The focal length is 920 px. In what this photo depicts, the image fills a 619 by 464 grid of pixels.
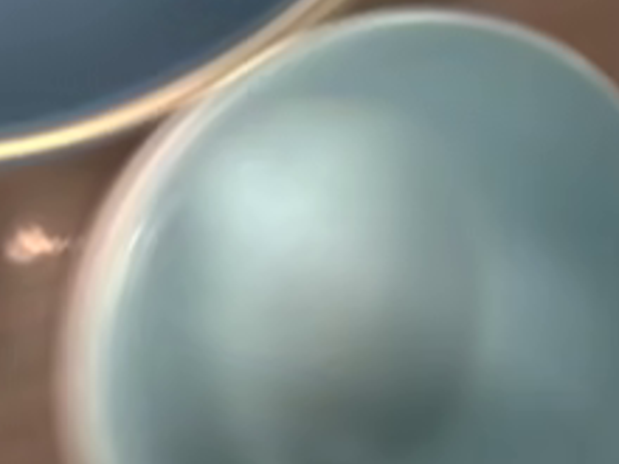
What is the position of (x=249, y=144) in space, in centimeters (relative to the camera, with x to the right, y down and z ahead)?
(-1.3, -1.8, 19.3)

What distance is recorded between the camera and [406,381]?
20.6cm

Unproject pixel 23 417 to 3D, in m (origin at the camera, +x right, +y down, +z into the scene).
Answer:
(-0.065, 0.042, 0.199)

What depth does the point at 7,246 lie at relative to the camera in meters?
0.193

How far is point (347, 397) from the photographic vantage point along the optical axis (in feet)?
0.671

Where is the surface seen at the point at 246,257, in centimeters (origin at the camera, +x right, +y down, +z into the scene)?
(-1.4, 0.6, 19.6)

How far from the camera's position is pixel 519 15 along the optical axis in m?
0.238

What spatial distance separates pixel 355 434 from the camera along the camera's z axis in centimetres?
20.4

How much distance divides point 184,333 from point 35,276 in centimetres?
3.6

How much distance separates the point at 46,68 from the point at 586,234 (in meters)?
0.112

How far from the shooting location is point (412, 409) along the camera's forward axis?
0.206 metres

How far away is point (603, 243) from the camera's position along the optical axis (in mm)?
195

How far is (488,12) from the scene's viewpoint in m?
0.234

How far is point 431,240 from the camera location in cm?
20.5

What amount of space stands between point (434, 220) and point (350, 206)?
1.8cm
